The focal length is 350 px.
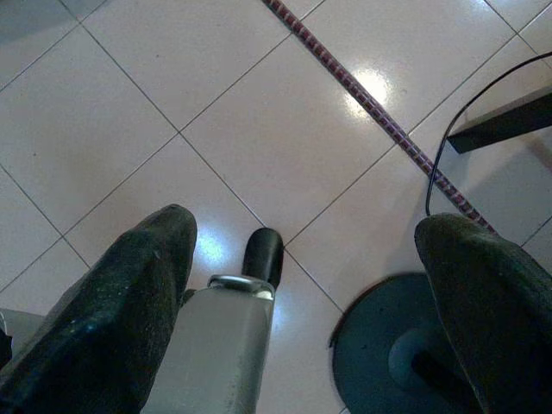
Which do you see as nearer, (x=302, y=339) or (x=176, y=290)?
(x=176, y=290)

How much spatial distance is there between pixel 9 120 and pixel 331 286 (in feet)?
2.279

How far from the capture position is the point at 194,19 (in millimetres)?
675

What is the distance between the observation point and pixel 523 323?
2.40 inches

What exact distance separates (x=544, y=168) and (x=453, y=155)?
0.562 ft

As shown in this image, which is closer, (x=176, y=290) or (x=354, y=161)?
(x=176, y=290)

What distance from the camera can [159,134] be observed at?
0.666 m

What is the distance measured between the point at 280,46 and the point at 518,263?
2.229 ft

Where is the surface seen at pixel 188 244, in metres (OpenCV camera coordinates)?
(-0.024, 0.011, 0.094)

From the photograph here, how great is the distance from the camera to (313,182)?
25.85 inches

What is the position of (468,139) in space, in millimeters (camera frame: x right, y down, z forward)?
(340, -112, 607)

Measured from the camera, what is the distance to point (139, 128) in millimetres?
666

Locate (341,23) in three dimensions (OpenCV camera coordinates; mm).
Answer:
(129, -347, 671)

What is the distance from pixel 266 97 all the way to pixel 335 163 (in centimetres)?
18.3

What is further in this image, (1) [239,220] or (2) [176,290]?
(1) [239,220]

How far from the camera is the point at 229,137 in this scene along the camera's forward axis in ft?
2.177

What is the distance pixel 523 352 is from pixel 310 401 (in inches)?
26.45

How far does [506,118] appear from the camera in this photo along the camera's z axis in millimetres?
517

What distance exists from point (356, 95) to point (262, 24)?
229mm

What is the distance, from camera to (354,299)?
0.645 m

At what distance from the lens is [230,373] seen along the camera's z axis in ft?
0.569
